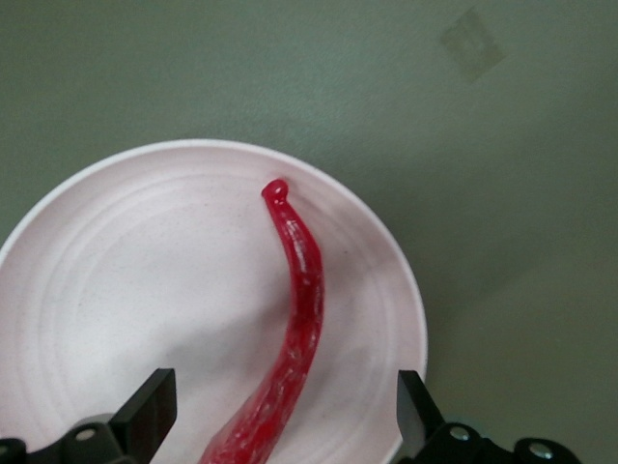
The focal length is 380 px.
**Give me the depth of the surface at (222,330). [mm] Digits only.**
186

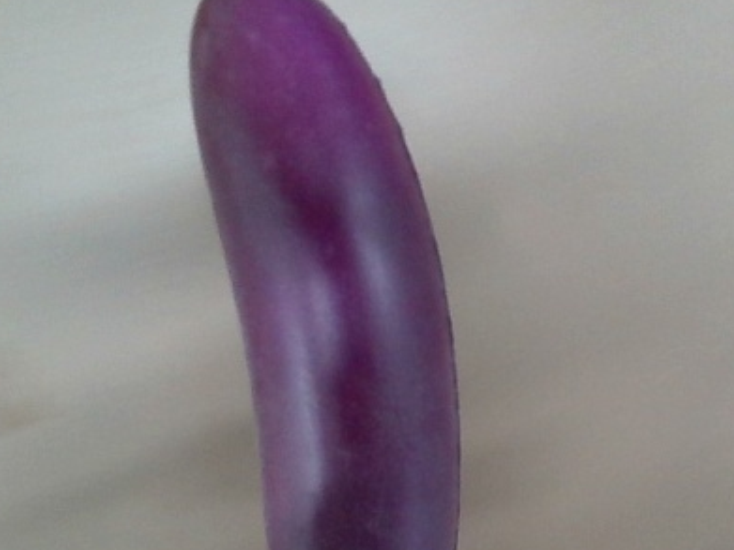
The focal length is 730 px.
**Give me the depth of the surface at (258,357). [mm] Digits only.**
138

